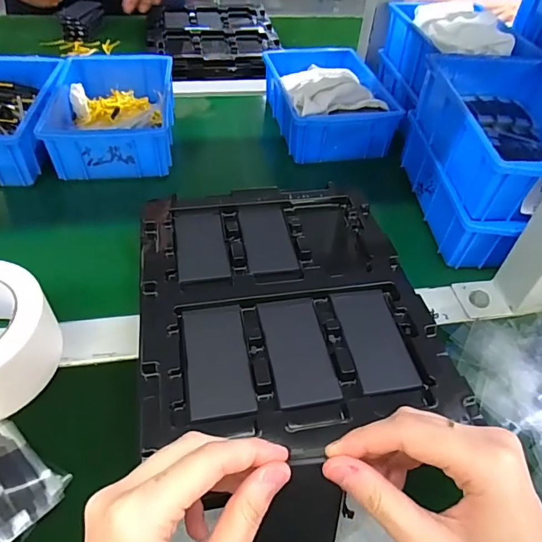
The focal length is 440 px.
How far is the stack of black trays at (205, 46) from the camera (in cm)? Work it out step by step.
Opposite edges: (146, 42), (281, 43)
Real size ≈ 23.7 cm
Apparent size = √((281 − 146)² + (43 − 42)²) = 135 px
Depth = focal length × real size / apparent size = 440 × 23.7 / 135 = 77.2 cm
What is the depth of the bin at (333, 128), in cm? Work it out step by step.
Opposite edges: (271, 111), (404, 111)
Real size ≈ 17.9 cm
Apparent size = 404 − 271 = 133 px
Depth = focal length × real size / apparent size = 440 × 17.9 / 133 = 59.2 cm
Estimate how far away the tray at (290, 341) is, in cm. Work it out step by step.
Opposite edges: (139, 402), (478, 404)
Real size ≈ 28.0 cm
Apparent size = √((478 − 139)² + (404 − 402)²) = 339 px
Depth = focal length × real size / apparent size = 440 × 28.0 / 339 = 36.3 cm
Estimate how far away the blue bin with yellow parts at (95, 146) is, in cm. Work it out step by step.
Opposite edges: (36, 124), (173, 124)
Real size ≈ 17.2 cm
Apparent size = 173 − 36 = 137 px
Depth = focal length × real size / apparent size = 440 × 17.2 / 137 = 55.2 cm
